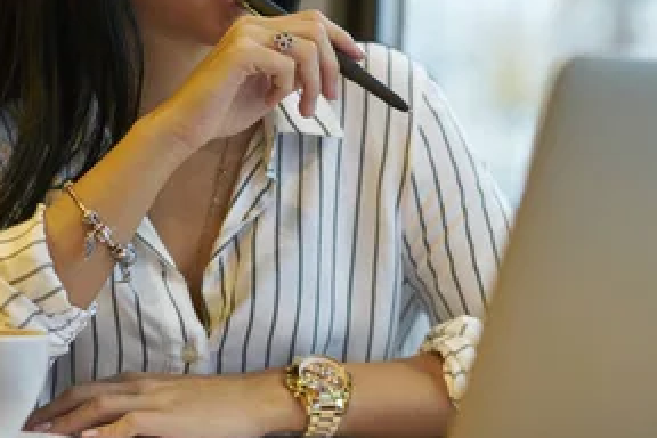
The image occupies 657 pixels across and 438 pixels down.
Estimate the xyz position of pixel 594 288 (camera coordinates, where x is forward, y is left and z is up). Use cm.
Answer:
(80, -12, -3)

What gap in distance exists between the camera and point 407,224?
1.69 m

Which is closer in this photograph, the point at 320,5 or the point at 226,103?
the point at 226,103

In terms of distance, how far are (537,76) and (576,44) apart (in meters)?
0.11

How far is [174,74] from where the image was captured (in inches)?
67.9

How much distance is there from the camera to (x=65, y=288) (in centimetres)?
144

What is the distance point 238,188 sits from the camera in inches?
63.5

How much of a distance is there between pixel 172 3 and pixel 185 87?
0.75 ft

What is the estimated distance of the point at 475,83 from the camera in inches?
89.2

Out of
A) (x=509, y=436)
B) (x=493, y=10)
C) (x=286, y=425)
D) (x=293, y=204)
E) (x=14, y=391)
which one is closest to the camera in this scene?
(x=509, y=436)

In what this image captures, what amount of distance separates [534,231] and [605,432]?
0.37ft

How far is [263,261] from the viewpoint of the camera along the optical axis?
1603 mm

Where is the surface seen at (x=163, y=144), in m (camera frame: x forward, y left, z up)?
(1.45, 0.13, 0.06)

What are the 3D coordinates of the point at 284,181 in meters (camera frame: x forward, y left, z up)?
(1.64, 0.04, 0.03)

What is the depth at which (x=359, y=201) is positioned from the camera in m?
1.68

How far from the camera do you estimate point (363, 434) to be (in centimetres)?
141

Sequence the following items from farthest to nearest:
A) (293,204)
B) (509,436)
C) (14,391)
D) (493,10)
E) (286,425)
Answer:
1. (493,10)
2. (293,204)
3. (286,425)
4. (14,391)
5. (509,436)

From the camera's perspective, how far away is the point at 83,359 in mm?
1577

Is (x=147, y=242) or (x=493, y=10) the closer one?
(x=147, y=242)

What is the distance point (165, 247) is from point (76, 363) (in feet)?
0.41

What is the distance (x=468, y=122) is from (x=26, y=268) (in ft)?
3.27

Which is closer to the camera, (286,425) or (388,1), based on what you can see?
(286,425)
